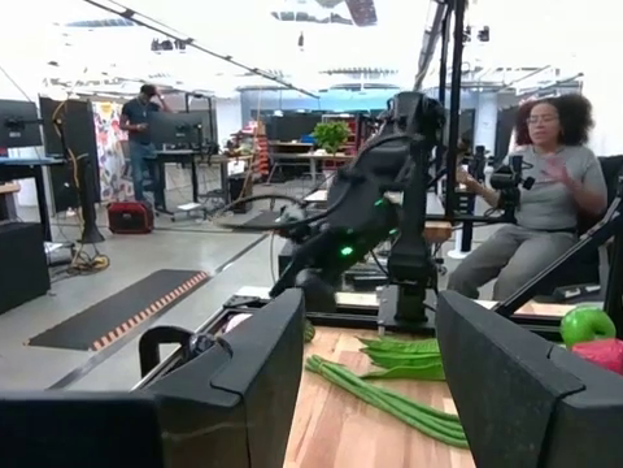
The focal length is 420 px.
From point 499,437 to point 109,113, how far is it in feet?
19.25

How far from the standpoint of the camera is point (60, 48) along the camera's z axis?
508.9cm

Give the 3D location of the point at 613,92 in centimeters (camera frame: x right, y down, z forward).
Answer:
(300.2, -140.2, 395.6)

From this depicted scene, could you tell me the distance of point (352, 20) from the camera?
4.90 metres

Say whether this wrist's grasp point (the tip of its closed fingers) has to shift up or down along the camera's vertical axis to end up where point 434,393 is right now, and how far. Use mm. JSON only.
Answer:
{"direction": "down", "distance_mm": 209}

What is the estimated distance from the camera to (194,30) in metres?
5.06

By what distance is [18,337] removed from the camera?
2.62 meters

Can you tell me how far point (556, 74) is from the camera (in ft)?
15.09

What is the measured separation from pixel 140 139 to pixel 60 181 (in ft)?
4.67

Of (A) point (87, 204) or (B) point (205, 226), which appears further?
(B) point (205, 226)

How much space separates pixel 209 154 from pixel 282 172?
3.147 feet

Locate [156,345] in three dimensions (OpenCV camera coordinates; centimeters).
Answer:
(-25.8, 18.6, 71.7)

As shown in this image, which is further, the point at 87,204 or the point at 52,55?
the point at 52,55

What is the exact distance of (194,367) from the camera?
66 millimetres

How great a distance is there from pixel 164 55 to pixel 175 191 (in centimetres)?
170.2

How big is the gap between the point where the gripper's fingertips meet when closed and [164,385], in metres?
0.06

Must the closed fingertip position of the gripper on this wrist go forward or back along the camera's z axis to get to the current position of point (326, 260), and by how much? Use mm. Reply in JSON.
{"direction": "forward", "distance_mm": 414}

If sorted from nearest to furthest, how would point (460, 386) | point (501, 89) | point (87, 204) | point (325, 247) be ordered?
1. point (460, 386)
2. point (325, 247)
3. point (87, 204)
4. point (501, 89)

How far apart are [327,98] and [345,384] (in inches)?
201.91

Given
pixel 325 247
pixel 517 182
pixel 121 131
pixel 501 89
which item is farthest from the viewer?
pixel 121 131

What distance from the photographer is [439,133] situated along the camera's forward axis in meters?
0.58

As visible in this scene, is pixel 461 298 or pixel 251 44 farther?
pixel 251 44

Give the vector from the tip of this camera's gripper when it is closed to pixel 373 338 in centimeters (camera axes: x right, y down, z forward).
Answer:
(9.5, 17.0, 64.9)

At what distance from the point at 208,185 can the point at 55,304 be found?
311.0 centimetres

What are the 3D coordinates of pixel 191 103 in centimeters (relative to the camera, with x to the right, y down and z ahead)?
(-153.3, -167.7, 552.7)

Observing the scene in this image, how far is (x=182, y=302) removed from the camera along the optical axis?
308.9 cm

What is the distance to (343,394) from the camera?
59.9 cm
